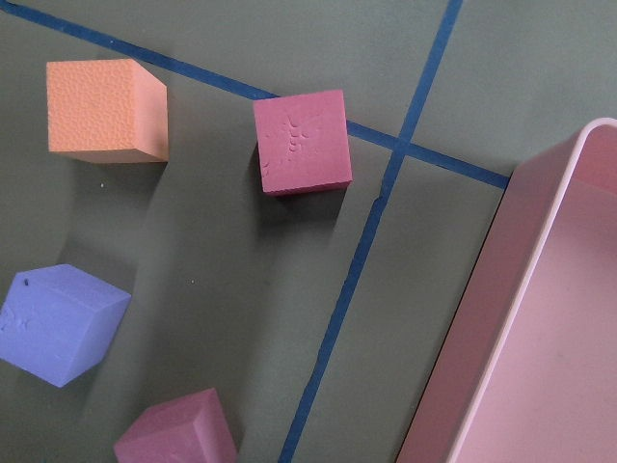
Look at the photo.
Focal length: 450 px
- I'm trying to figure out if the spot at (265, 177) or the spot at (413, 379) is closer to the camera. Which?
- The spot at (265, 177).
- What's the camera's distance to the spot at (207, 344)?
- About 358 millimeters.
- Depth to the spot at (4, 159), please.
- About 361 millimeters.
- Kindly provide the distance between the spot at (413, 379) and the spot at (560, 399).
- About 114 millimeters.
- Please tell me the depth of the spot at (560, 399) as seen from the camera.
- About 346 millimeters.
